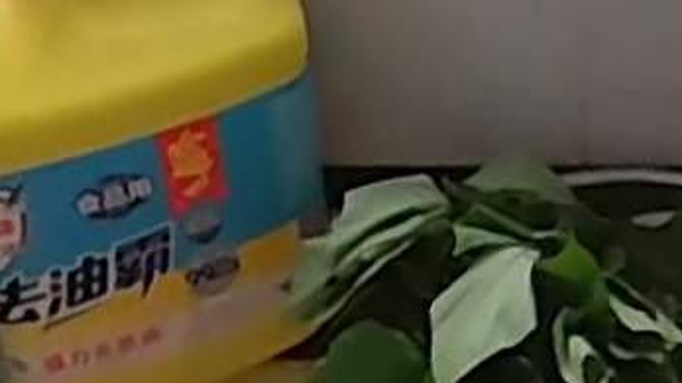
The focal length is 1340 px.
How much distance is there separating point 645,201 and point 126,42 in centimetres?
30.8

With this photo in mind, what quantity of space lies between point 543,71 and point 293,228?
10.58 inches

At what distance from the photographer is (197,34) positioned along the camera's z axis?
71.2cm

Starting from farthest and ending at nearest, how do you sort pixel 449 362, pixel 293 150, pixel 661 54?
pixel 661 54
pixel 293 150
pixel 449 362

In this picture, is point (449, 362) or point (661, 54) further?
point (661, 54)

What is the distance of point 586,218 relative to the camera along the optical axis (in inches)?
29.07

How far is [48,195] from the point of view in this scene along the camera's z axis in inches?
26.64

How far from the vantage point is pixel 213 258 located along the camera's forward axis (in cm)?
73.8

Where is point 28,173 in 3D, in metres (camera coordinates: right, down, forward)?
(-0.151, -0.009, 0.666)

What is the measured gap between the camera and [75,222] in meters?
0.69

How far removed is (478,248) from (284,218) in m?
0.14

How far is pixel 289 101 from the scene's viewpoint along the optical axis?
2.360ft

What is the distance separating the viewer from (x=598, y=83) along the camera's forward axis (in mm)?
935

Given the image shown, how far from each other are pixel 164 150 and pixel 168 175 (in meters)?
0.02

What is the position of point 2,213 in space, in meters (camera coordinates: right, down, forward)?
(-0.166, 0.010, 0.678)

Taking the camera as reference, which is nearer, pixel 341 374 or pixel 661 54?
pixel 341 374

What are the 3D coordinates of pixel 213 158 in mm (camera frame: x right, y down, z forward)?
(-66, -18, 703)

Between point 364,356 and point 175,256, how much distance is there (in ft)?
0.47

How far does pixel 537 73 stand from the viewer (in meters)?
0.94

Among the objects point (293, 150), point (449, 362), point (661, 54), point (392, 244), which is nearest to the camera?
point (449, 362)

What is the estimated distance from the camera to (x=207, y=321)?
2.489 ft

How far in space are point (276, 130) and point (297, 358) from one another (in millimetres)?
156
